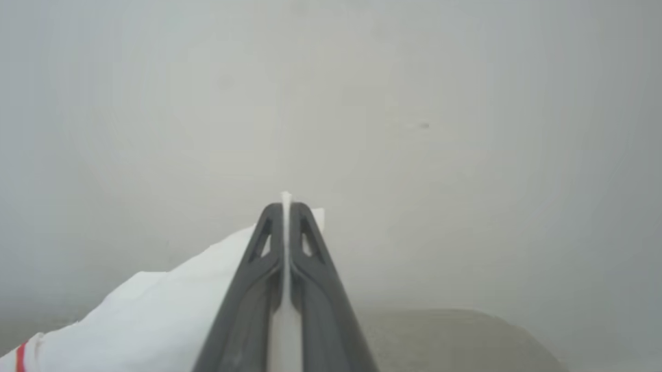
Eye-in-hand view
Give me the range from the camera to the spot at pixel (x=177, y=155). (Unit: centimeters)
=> Approximately 40cm
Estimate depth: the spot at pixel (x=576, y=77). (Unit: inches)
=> Approximately 17in
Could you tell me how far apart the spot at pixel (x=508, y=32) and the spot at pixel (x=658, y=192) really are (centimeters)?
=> Approximately 31cm
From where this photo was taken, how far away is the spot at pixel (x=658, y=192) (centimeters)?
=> Approximately 48cm
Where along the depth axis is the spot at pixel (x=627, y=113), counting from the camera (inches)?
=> Approximately 17in
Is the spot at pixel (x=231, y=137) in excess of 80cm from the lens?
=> No
